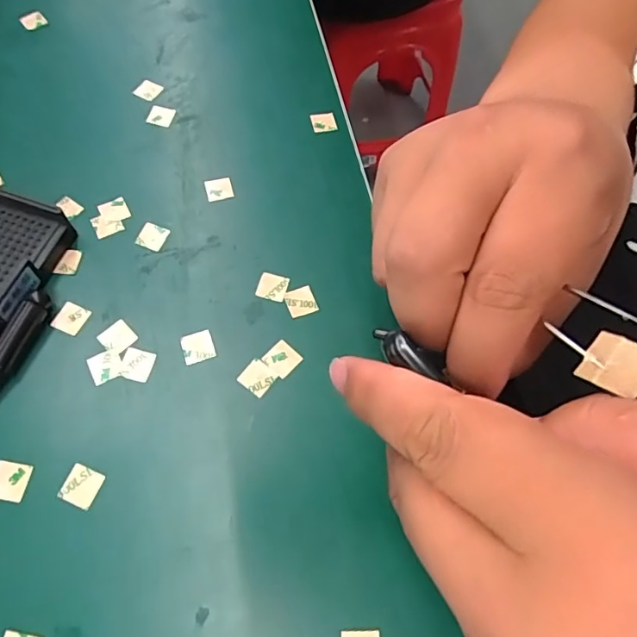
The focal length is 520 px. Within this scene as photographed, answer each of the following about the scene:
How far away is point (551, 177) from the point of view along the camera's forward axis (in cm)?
14.3

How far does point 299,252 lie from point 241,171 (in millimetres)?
69

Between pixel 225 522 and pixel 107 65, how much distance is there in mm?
305

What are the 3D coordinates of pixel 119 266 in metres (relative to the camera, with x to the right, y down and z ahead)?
(-0.109, -0.029, 0.276)

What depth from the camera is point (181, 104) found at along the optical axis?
12.91 inches

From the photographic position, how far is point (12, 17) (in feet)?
1.14

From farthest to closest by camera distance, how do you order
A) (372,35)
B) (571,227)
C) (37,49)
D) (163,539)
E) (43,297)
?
(372,35), (37,49), (43,297), (163,539), (571,227)

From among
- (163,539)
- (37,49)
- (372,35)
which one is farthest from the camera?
(372,35)

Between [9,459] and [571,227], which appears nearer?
[571,227]

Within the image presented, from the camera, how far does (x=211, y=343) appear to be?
0.859 ft

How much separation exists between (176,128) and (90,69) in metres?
0.08

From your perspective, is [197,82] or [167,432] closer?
[167,432]

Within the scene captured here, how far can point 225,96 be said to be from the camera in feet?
1.10

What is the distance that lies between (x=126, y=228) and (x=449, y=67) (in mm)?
920

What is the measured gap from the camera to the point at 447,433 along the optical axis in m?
0.12

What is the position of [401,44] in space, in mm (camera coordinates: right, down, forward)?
(152, -507, 932)

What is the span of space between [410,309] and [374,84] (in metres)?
1.39

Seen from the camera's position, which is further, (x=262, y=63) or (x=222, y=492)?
(x=262, y=63)

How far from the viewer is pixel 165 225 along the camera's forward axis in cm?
28.9

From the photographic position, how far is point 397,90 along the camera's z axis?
1414mm

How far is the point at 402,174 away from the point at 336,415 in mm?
125

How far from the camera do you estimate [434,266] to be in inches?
5.68

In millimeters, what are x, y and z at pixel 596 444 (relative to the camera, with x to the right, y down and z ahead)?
(67, 30, 132)
